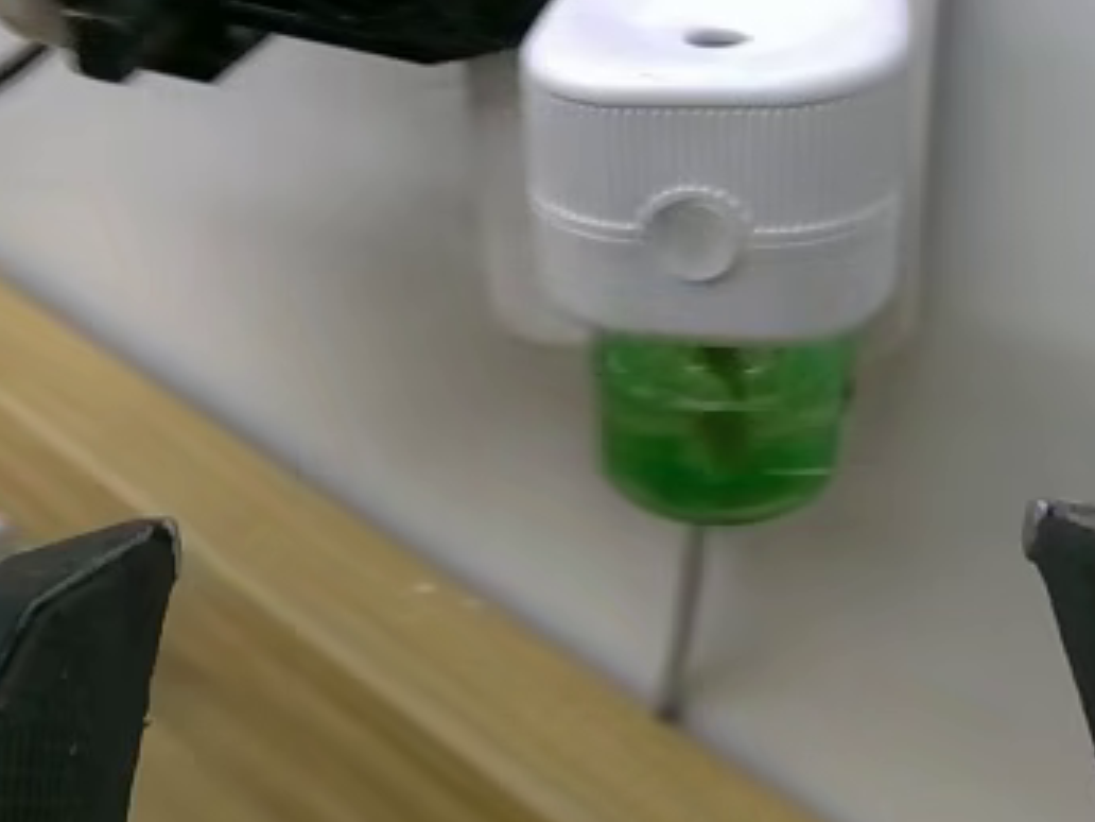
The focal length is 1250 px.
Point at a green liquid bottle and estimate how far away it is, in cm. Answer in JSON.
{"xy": [759, 441], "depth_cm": 21.4}
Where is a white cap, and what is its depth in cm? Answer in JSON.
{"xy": [714, 97], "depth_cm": 16.7}
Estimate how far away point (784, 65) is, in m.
0.168
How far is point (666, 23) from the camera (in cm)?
18.6
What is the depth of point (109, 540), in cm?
9.6
